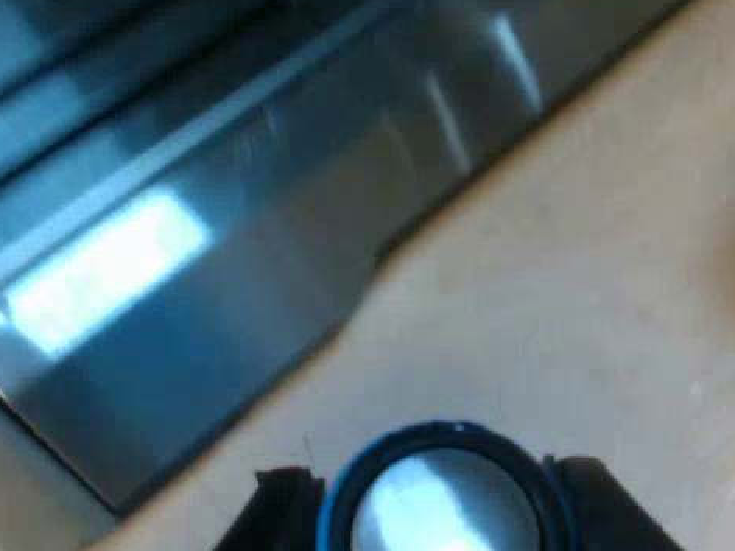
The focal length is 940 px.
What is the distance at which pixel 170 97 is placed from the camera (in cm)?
15.7

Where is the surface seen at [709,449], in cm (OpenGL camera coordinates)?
(6.4, -3.3, -17.5)

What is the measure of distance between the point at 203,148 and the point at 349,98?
0.085 ft

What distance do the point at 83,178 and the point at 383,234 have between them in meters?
0.05

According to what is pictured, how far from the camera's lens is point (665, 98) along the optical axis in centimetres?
22.2

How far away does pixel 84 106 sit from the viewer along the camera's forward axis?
0.16 metres

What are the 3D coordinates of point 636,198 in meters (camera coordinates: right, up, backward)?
(0.059, 0.017, -0.207)

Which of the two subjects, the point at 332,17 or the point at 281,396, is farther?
the point at 281,396

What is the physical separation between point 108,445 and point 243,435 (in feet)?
0.12

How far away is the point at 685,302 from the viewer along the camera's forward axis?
193 millimetres

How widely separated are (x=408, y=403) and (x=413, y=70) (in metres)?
0.06

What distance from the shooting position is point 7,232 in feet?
0.47

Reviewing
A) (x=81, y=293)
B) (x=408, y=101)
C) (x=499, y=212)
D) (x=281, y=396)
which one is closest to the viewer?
(x=81, y=293)

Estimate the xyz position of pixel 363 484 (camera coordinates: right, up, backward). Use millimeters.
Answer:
(0, -21, -93)

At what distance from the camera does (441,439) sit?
0.10 m

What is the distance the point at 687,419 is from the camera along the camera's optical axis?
17.9cm

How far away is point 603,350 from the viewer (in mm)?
188

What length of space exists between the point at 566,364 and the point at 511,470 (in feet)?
0.32

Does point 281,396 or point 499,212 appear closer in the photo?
point 281,396

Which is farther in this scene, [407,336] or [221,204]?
[407,336]

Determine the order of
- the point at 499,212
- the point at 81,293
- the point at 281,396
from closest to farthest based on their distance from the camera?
the point at 81,293
the point at 281,396
the point at 499,212

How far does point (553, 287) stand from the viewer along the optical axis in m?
0.20
